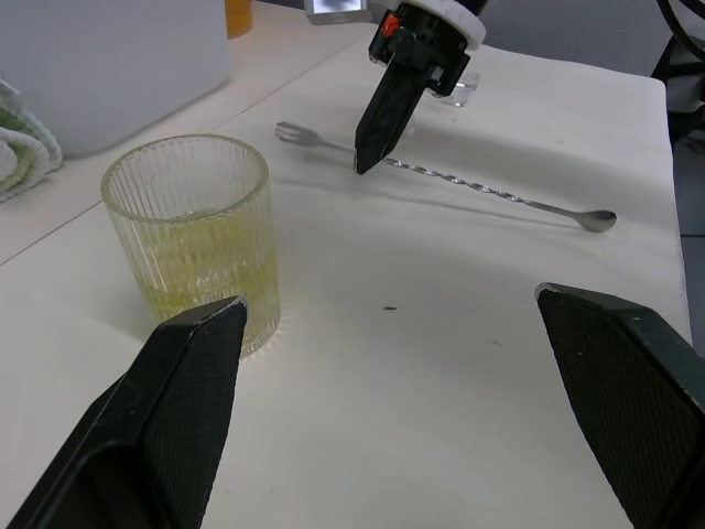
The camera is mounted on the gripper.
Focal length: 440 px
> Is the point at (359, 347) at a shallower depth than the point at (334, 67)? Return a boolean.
True
